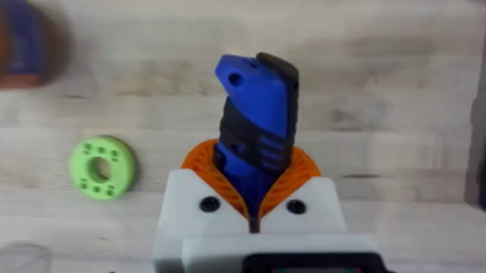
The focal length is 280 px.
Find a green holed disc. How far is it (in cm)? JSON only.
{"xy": [102, 150], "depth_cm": 38.3}
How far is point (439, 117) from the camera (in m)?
0.348
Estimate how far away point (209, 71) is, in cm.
36.7
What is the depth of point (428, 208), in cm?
36.5
